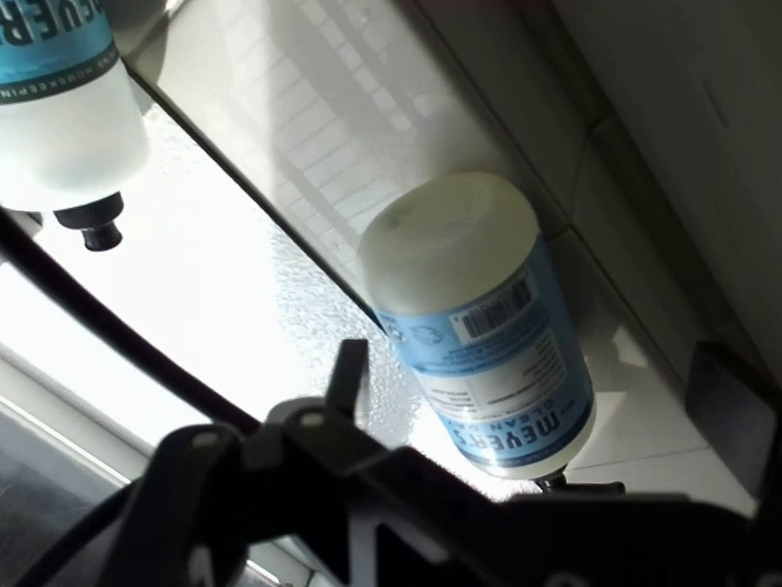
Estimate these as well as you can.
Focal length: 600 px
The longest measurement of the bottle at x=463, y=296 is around 0.12 meters.
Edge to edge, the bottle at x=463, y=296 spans 0.06 meters.
